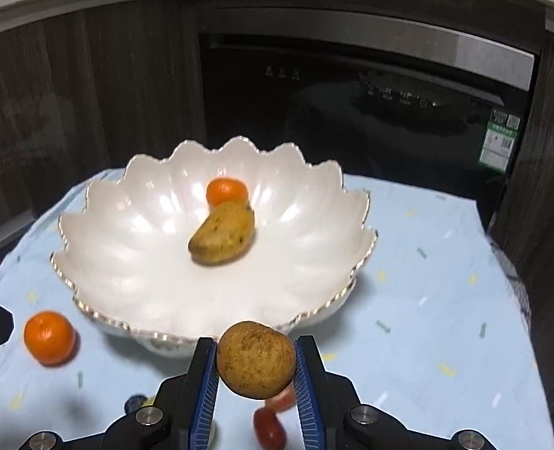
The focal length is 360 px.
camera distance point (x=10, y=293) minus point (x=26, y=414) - 3.8 in.
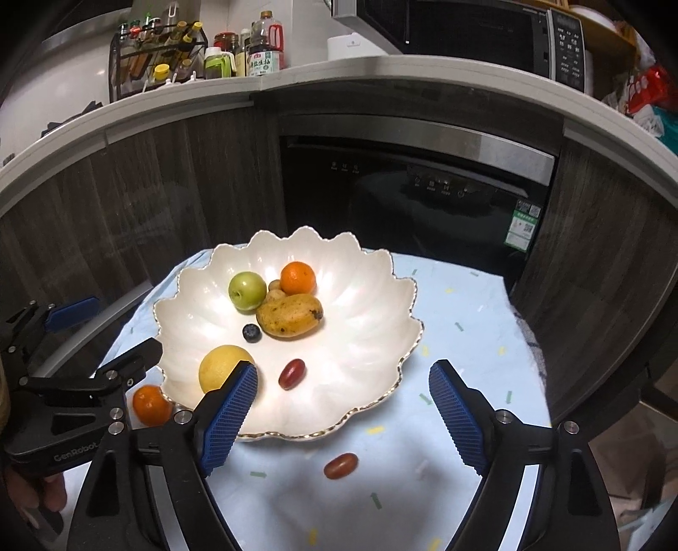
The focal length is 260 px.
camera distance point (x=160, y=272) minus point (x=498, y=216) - 4.6 in.
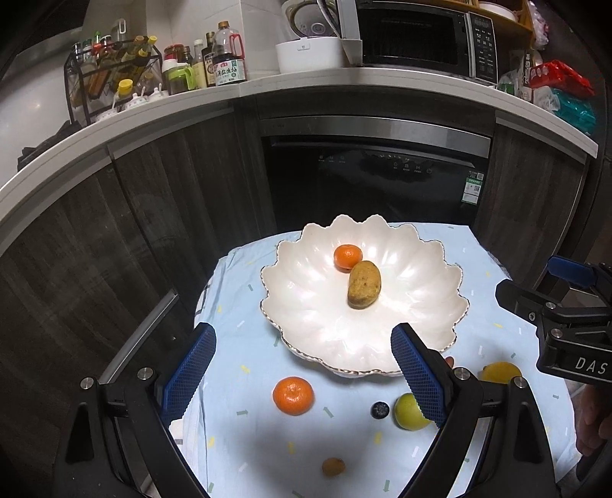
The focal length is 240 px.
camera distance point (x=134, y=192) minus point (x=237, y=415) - 4.2 in.
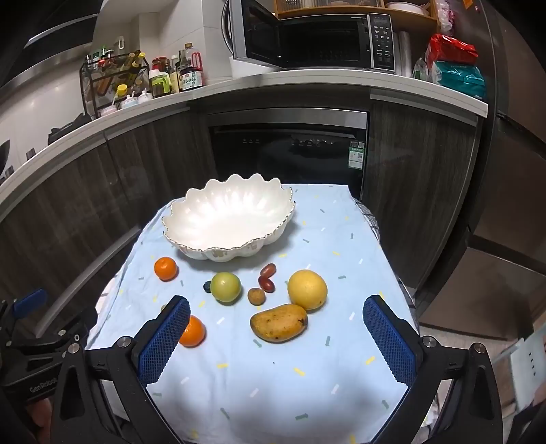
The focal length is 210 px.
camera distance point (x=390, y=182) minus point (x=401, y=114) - 5.2 in.
